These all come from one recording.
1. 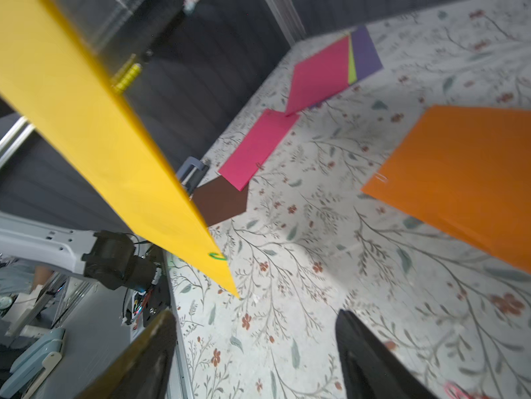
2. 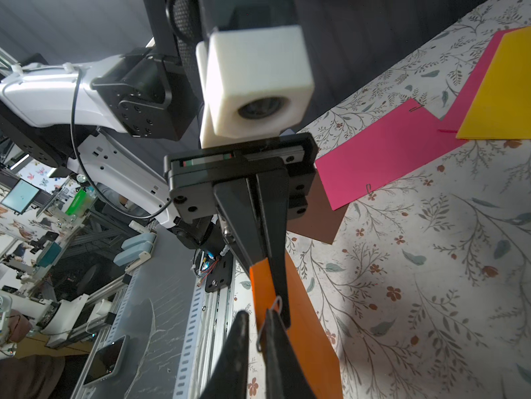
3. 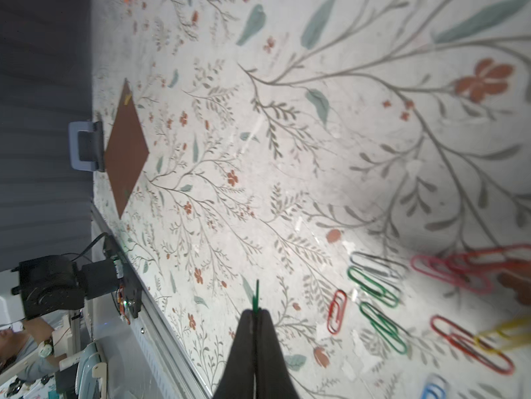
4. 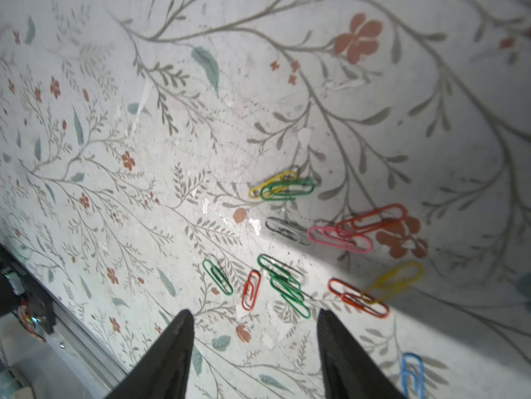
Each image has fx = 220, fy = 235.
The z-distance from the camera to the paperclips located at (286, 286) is 0.127 meters.
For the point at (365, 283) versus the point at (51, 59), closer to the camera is the point at (365, 283).
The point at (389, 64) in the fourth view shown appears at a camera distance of 0.083 meters.
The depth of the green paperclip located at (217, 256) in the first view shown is 0.141 meters.
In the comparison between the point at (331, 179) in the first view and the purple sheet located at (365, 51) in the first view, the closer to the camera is the point at (331, 179) in the first view.
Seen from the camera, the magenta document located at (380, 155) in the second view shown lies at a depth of 0.407 meters.
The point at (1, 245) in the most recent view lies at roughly 0.382 meters from the camera.
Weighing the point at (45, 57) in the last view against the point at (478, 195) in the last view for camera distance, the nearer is the point at (478, 195) in the last view.
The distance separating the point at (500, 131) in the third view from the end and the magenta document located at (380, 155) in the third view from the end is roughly 0.147 meters.
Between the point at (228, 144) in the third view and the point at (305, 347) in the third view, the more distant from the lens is the point at (228, 144) in the third view.
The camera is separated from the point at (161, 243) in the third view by 0.321 meters.
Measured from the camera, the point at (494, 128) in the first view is 0.249 meters away.
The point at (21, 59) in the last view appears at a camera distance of 0.202 meters.
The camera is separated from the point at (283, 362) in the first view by 0.256 meters.
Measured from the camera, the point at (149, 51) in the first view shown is 0.474 meters away.
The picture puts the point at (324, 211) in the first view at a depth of 0.329 meters.
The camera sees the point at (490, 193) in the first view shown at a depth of 0.222 meters.
